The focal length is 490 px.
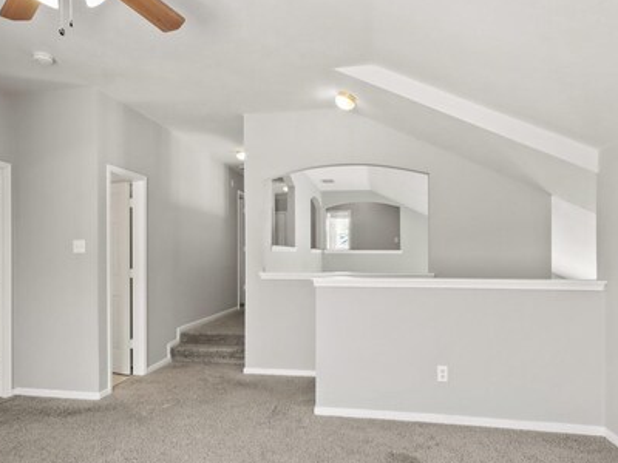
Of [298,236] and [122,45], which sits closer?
[122,45]

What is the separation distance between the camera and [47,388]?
3926mm

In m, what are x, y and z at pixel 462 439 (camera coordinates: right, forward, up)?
(0.98, 3.23, -1.34)

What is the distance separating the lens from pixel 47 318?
3.94 metres

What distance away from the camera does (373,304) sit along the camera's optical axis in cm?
365

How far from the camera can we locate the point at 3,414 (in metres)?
3.48

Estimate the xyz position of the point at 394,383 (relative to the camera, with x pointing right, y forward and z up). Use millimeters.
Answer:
(617, 3608, -1112)

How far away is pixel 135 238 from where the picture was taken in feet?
15.5

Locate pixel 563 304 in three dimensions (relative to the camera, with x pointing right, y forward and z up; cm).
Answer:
(171, 345, -50)

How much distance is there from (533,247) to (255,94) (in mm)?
2812

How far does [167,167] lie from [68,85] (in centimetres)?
157

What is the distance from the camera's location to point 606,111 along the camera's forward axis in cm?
278

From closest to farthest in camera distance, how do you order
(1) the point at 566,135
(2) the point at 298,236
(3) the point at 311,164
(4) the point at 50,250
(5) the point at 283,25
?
(5) the point at 283,25
(1) the point at 566,135
(4) the point at 50,250
(3) the point at 311,164
(2) the point at 298,236

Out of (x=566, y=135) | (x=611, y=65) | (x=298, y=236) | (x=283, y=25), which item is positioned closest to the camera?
(x=611, y=65)

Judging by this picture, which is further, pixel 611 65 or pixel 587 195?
pixel 587 195

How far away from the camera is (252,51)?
3.22m

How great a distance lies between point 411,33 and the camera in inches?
109

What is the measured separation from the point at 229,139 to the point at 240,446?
3.77 meters

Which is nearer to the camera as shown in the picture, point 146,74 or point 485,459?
point 485,459

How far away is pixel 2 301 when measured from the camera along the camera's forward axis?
387cm

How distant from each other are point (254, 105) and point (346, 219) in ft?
18.3

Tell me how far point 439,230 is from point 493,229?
1.55 feet

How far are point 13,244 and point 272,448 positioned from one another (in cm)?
276
